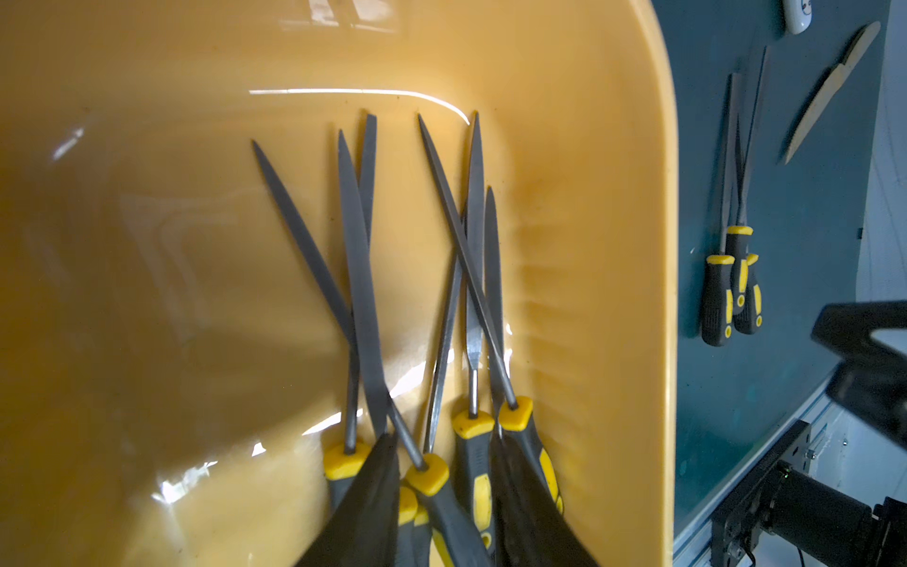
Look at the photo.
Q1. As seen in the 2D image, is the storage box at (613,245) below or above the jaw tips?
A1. Above

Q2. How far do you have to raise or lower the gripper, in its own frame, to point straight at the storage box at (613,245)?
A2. 52 mm up

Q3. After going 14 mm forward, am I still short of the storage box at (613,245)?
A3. Yes

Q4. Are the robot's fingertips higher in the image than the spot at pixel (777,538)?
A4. Yes

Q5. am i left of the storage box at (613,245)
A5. Yes

